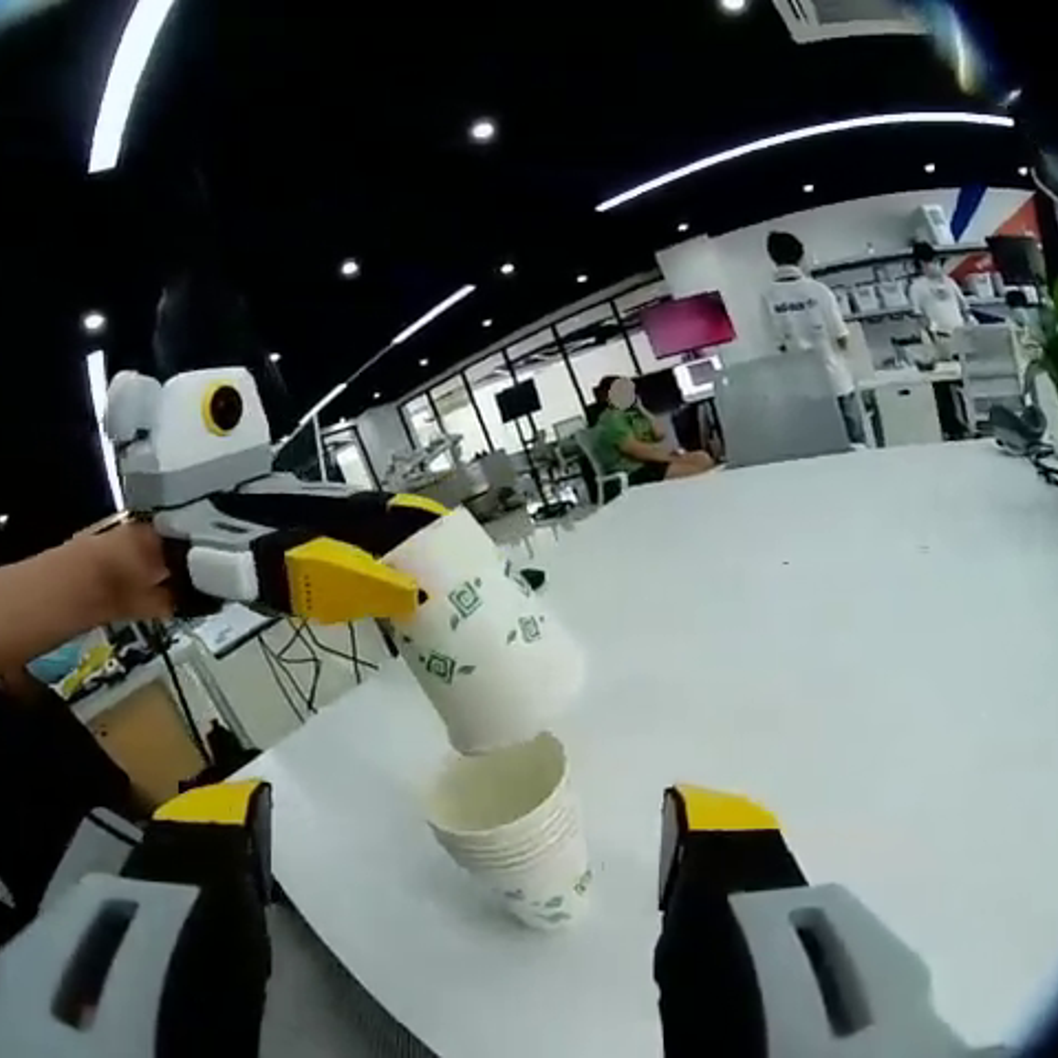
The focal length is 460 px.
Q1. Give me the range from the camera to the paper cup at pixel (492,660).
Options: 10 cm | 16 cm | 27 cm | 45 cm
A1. 16 cm

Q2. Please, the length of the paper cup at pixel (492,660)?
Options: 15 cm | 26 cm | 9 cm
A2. 9 cm

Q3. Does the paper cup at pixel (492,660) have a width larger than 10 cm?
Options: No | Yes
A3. No

